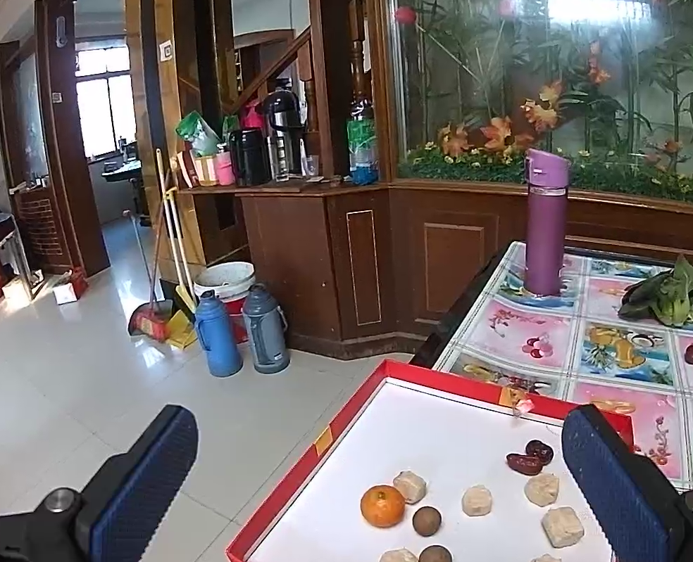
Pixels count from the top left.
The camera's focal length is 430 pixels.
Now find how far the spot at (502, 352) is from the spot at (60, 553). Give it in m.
0.51
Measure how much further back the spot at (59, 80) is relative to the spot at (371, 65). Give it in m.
1.16
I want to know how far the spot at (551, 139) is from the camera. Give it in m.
1.32
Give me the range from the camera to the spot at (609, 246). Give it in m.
1.24
